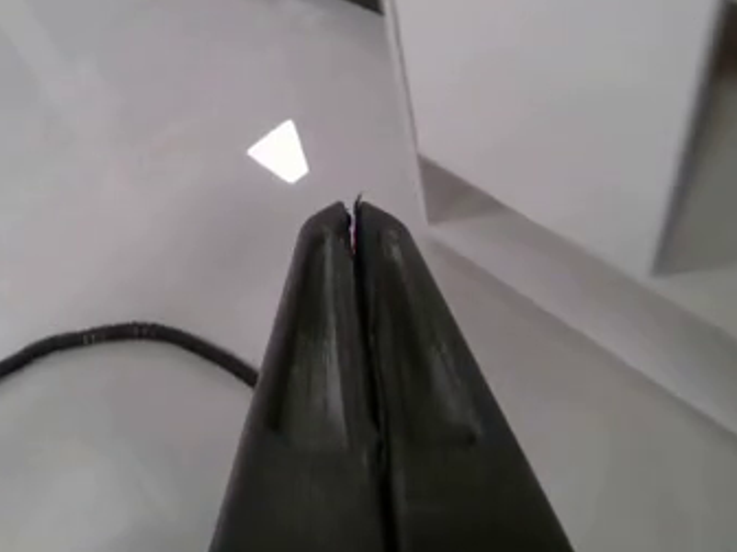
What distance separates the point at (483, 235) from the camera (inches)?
roughly 32.8 inches
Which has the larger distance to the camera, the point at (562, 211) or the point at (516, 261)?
the point at (516, 261)
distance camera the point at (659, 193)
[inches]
roughly 21.2 inches
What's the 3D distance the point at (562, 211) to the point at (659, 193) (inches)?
roughly 3.6 inches
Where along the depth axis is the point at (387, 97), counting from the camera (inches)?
roughly 39.3 inches
